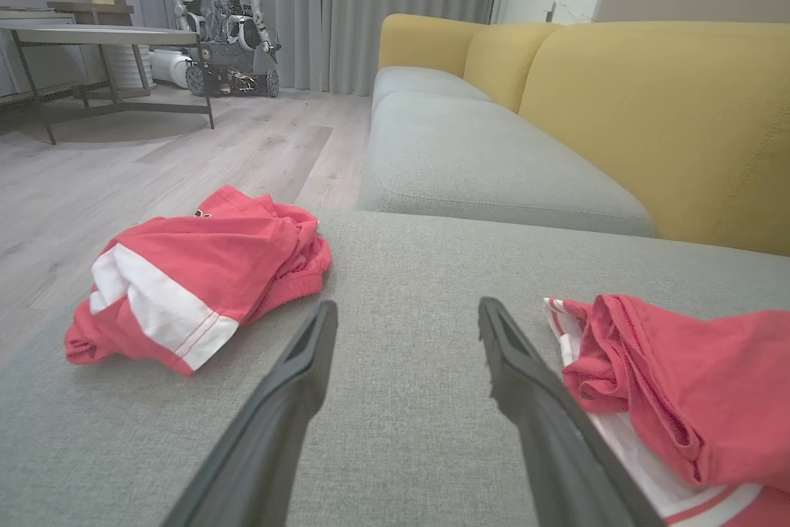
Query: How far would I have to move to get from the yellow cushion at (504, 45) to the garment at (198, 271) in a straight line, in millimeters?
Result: Straight line: 2003 mm.
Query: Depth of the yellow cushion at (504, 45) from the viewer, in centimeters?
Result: It's about 173.9 cm away.
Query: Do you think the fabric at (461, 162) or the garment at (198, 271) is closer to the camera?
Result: The garment sits closer.
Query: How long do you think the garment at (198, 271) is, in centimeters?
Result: 20.2 cm end to end.
